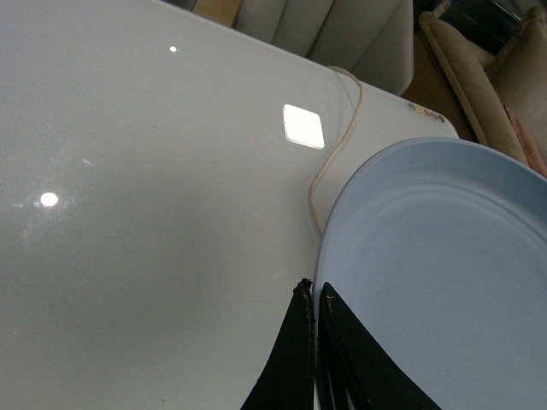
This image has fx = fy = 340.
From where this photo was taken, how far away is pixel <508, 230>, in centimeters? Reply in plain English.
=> Pixel <508, 230> appears at a camera distance of 17.1 centimeters.
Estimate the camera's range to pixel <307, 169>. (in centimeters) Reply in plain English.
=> The depth of pixel <307, 169> is 52.7 centimeters.
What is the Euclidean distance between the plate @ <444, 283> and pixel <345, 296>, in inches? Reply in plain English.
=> The real-world distance between the plate @ <444, 283> and pixel <345, 296> is approximately 2.0 inches.
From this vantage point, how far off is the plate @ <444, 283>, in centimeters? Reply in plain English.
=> The plate @ <444, 283> lies at roughly 14.2 centimeters from the camera.
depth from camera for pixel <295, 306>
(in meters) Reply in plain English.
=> In camera coordinates, pixel <295, 306> has a depth of 0.084 meters.
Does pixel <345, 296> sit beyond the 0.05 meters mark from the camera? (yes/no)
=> yes
